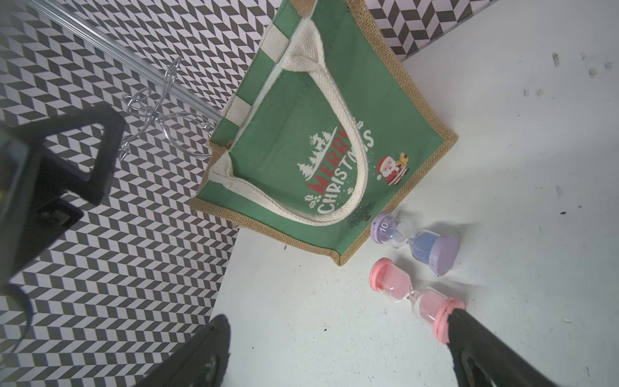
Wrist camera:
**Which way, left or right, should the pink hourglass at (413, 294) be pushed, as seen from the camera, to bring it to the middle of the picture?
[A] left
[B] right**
[A] left

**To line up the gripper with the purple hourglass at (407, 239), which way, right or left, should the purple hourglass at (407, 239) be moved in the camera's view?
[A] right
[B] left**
[B] left

